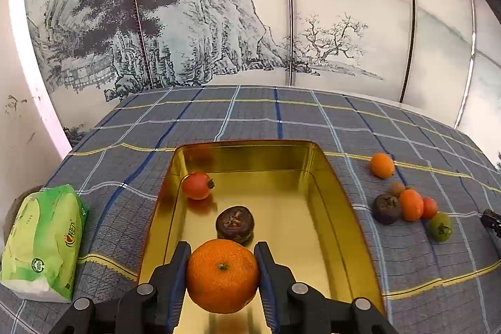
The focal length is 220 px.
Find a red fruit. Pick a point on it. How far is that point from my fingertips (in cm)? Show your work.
Where the fingertips would meet: pixel (222, 249), depth ≈ 13.1 cm
Red fruit: pixel (198, 184), depth ≈ 24.0 cm
Forward = object depth - fingertip depth = 24.0 - 13.1 = 10.9 cm
Right of the fingertips ≈ -2.7 cm
Down from the fingertips ≈ -4.4 cm
Total distance = √(forward² + right² + down²) = √(10.9² + (-2.7)² + (-4.4)²) = 12.1 cm
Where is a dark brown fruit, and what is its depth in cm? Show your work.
Position in the image: (235, 223)
Edges: (217, 218), (253, 228)
Apparent size = √((253 - 217)² + (228 - 218)²) = 37 px
Real size ≈ 3.6 cm
Distance = focal length × real size / apparent size = 220 × 3.6 / 37 = 21.4 cm
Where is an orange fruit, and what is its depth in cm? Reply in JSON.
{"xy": [223, 273], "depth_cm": 9.3}
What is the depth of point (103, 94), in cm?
68.4
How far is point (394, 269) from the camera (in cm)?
16.4
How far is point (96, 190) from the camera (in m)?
0.271
